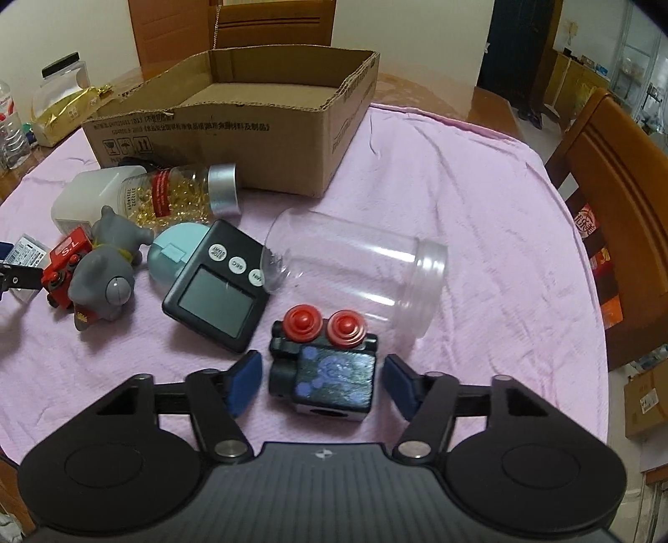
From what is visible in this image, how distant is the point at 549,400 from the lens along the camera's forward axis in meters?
0.145

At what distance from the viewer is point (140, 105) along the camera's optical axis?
10.80 inches

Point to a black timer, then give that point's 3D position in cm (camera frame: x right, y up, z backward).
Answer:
(217, 288), at (-6.0, -0.1, -16.7)

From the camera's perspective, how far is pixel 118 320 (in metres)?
0.175

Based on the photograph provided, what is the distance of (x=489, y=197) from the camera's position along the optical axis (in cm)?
24.9

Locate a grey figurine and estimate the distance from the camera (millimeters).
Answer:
(105,276), 146 millimeters

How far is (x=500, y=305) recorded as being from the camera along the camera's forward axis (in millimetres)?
183

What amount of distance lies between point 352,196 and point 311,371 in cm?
15.7

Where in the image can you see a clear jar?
[359, 267]

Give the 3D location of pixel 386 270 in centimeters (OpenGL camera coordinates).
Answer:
(2.9, 0.8, -14.6)

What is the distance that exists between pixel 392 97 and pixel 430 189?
0.239 m

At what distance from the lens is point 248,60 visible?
354 millimetres

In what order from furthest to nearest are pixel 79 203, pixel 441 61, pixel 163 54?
pixel 441 61, pixel 163 54, pixel 79 203

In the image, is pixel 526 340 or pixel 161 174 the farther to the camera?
pixel 161 174

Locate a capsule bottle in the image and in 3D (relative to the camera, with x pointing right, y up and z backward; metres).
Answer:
(180, 196), at (-0.100, 0.062, -0.193)

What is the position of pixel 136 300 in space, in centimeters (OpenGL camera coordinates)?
(-12.8, -0.9, -18.4)

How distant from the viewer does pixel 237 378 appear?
0.104 m

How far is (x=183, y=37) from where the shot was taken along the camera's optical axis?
136.6 centimetres

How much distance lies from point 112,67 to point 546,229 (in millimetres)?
1799

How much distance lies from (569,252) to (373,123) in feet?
0.823

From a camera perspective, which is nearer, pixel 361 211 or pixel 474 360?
pixel 474 360

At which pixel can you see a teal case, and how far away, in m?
(175, 251), 0.181 m
